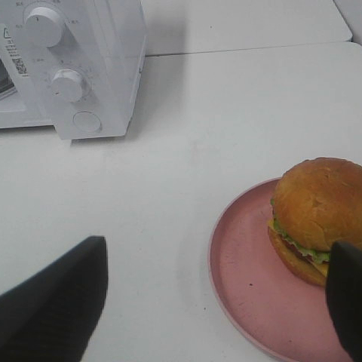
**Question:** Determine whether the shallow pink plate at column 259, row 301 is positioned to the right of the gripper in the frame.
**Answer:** yes

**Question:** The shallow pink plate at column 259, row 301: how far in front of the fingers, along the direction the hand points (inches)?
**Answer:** 7.5

